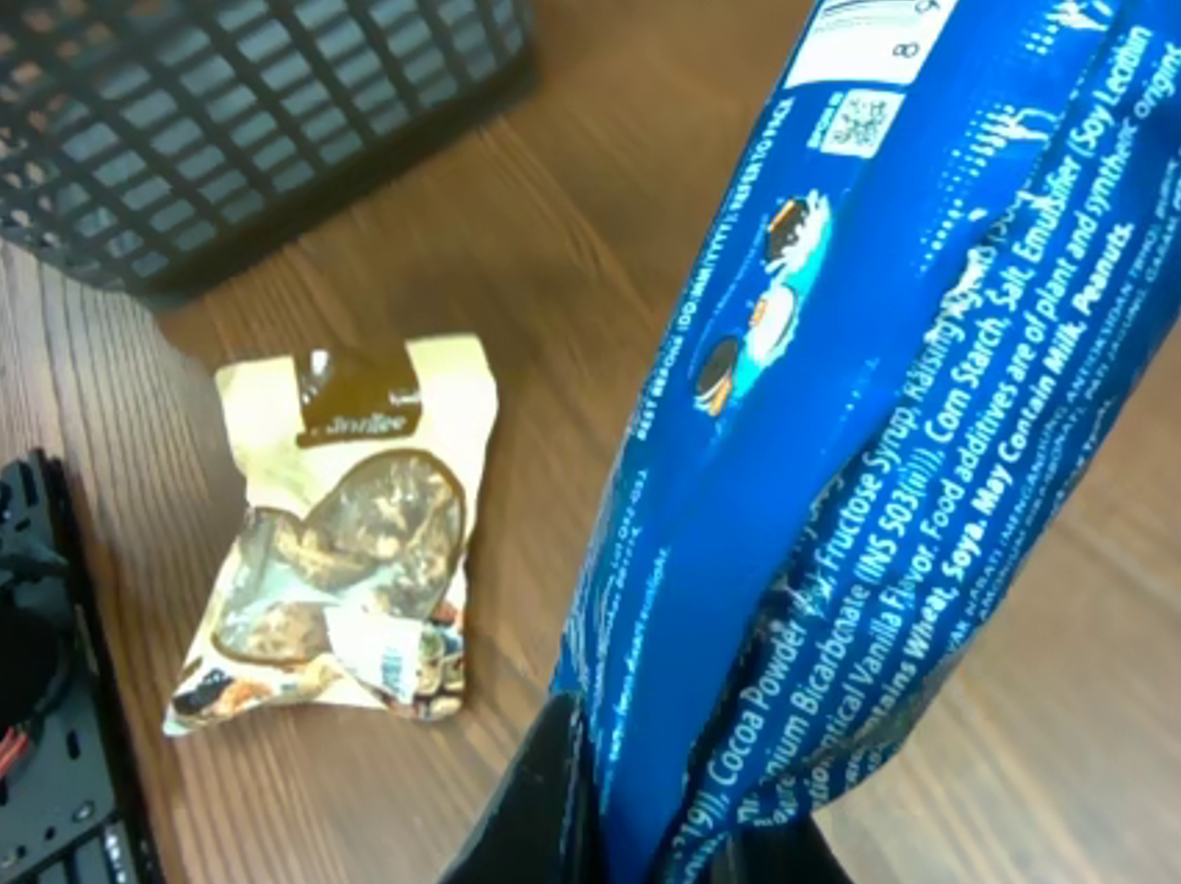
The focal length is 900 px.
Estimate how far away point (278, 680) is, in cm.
44.2
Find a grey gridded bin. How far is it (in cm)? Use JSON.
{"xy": [145, 87], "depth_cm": 48.4}
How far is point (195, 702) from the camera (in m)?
0.436
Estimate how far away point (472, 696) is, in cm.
44.4
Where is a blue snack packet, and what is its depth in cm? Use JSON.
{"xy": [1052, 73], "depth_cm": 6.3}
